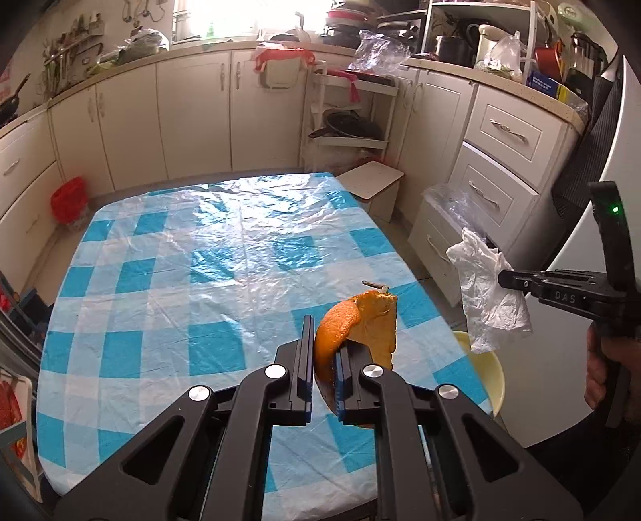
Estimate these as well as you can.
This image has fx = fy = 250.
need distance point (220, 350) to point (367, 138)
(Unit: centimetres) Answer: 110.0 cm
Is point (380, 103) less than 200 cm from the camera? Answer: Yep
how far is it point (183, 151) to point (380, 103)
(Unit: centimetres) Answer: 103.4 cm
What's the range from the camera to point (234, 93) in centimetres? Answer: 92.3 cm
